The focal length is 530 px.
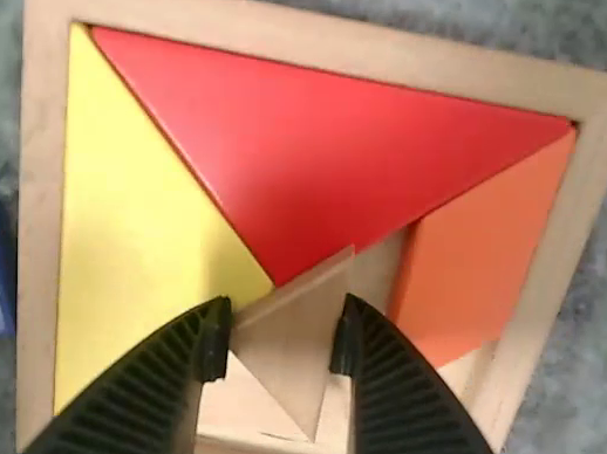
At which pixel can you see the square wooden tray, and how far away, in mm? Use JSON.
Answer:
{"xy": [286, 34], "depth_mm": 106}

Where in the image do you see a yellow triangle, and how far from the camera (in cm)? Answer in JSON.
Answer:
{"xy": [128, 252], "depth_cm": 12.2}

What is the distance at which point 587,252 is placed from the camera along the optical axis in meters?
0.123

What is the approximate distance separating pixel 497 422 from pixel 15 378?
0.124 m

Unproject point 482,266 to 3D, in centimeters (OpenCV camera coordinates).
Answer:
(4.0, 0.9, 12.1)

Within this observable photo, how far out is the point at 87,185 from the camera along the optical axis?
117 mm

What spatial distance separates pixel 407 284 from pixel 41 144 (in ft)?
0.287

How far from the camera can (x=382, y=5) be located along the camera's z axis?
4.30 inches

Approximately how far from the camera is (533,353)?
0.410 feet

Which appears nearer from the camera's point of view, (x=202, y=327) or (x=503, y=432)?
(x=202, y=327)

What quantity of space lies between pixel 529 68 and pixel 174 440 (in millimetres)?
95

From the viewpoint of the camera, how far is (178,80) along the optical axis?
0.110 meters

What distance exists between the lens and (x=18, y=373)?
0.431 ft

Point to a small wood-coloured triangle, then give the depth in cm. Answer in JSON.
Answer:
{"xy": [293, 352], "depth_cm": 12.1}

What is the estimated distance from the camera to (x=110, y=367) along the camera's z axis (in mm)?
96

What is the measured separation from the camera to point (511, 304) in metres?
0.124

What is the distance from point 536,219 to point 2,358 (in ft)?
0.447

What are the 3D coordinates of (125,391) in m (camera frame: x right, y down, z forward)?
(-0.031, 0.029, 0.092)

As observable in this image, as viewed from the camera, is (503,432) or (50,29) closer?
(50,29)

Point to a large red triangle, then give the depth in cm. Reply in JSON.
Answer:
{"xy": [311, 145], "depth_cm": 11.4}
